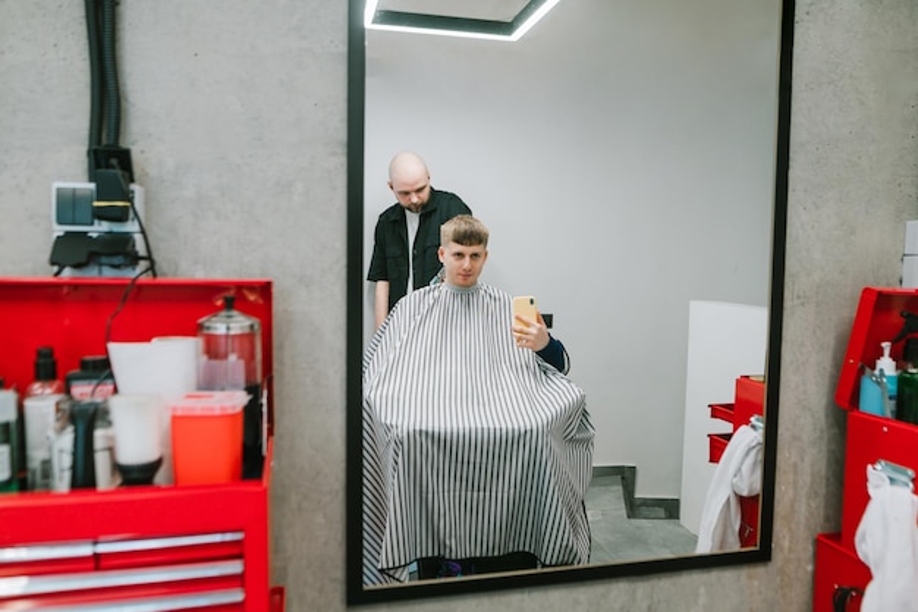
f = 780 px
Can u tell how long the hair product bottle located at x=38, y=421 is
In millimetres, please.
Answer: About 210 millimetres.
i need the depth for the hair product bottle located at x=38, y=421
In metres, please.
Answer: Somewhere near 1.150 metres.
